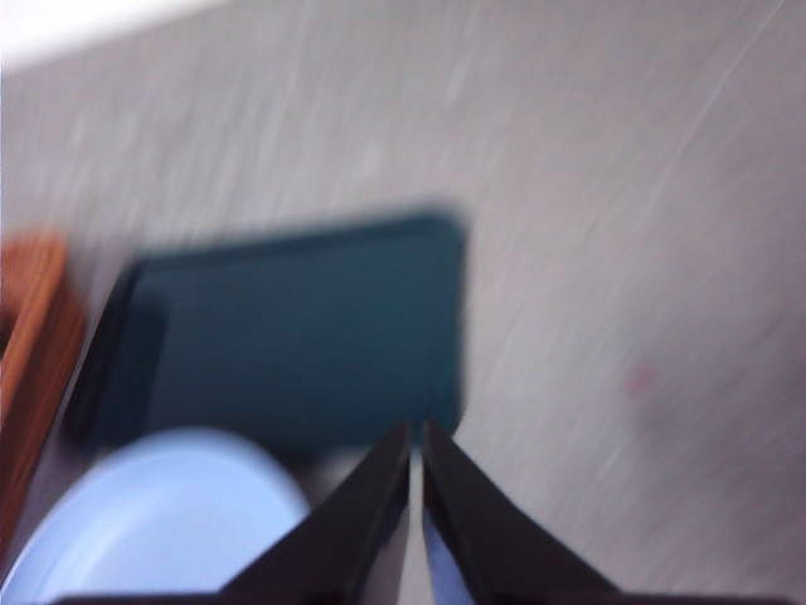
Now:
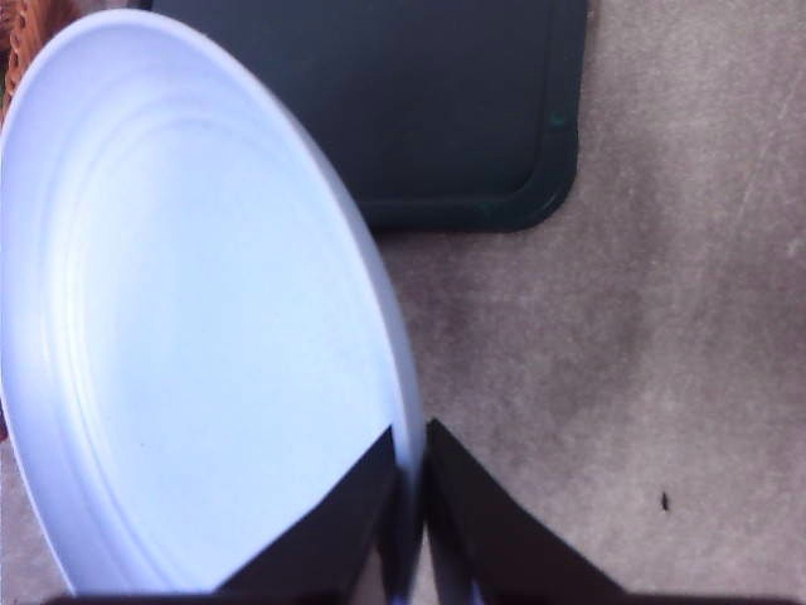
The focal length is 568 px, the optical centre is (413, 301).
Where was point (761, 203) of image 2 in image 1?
[581, 432]
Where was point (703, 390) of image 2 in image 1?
hidden
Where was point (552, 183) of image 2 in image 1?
[444, 417]
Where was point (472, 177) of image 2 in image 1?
[388, 412]
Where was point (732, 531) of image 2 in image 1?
out of view
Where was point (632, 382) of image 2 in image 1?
hidden
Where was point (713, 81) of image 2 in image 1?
[543, 351]
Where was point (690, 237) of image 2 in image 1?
[540, 456]
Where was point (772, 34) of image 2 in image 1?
[576, 324]
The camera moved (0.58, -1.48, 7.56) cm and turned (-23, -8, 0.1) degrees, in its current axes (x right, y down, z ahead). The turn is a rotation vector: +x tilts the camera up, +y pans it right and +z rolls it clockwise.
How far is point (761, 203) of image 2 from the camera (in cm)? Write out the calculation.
Same point in image 1: (581, 432)
Lens distortion: small
Without the rotation = (581, 432) rotated by (23, 8, -0.1) degrees = (670, 201)
Parallax in x = 670 - 761 = -91 px
Pixels from centre = 670 - 413 = 257 px
Depth = (focal length * move right - pixels from centre * move ahead) / parallax = (568 * 0.58 - 257 * 7.56) / (-91) = (329.44 - 1942.92) / (-91) = -1613.48 / (-91) = 17.7 cm
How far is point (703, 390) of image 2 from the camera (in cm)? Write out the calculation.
Same point in image 1: hidden, so can't triangulate
Estimated depth ~ 18.1 cm
